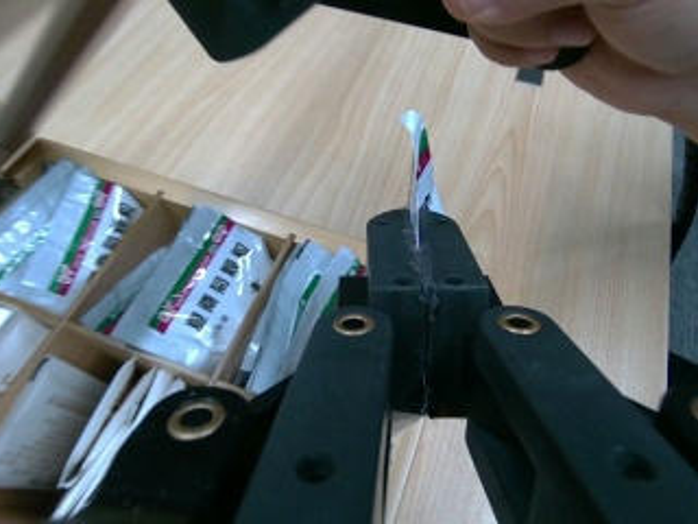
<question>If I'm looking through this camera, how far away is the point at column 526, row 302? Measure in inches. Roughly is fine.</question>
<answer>Looks like 11 in.</answer>
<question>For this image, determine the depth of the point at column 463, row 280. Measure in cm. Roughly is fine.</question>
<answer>Depth: 9 cm.</answer>
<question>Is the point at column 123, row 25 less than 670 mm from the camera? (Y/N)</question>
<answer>Y.</answer>
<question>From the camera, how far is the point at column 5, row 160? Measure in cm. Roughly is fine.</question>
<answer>Roughly 24 cm.</answer>
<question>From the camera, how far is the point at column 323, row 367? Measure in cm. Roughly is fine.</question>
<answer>It's 7 cm away.</answer>
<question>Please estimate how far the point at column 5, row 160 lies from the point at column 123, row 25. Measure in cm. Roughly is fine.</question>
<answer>Roughly 24 cm in a straight line.</answer>
